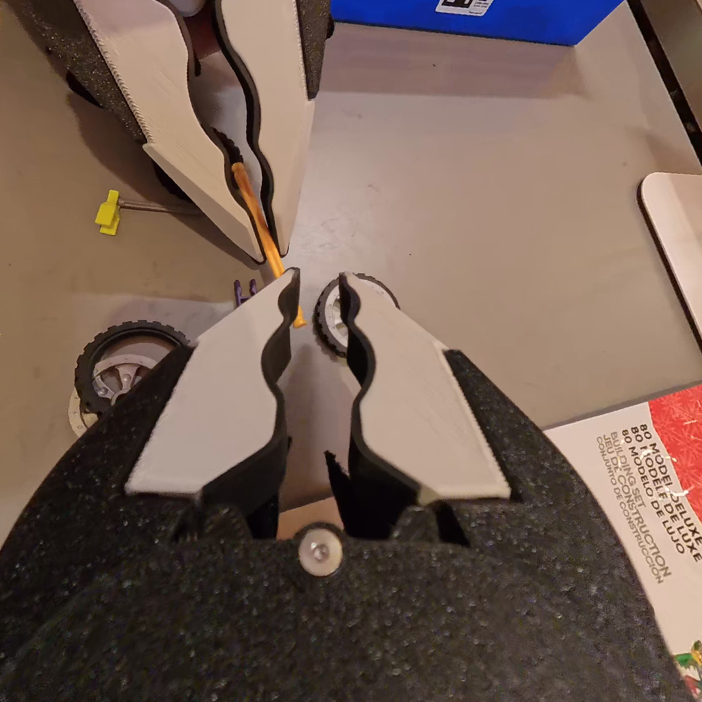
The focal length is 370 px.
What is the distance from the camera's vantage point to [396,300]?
0.632 feet

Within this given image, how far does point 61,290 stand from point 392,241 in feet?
0.537

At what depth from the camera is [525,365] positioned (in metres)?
0.217

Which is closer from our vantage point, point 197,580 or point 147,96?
point 197,580

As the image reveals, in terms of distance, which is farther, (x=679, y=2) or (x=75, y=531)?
(x=679, y=2)

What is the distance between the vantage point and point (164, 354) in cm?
15.7

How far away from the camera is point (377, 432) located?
76mm

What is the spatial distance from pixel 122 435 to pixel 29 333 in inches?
4.56

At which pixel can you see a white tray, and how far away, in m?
(695,256), 0.281 m

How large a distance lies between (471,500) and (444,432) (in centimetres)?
1.3

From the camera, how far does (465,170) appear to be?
23.7cm

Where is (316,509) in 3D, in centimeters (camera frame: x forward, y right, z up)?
(16.4, -1.6, -6.6)

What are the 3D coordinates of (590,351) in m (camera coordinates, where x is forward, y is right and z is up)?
(0.234, 0.141, 0.001)

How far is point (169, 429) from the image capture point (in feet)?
0.238

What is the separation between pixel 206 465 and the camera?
0.067 m

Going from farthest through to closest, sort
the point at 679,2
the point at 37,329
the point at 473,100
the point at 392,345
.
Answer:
the point at 679,2 > the point at 473,100 > the point at 37,329 > the point at 392,345

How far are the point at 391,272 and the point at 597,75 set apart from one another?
284mm

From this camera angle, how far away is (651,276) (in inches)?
10.50

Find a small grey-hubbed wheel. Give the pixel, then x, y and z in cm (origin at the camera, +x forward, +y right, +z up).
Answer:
(327, 319), at (17.7, -1.2, 1.6)
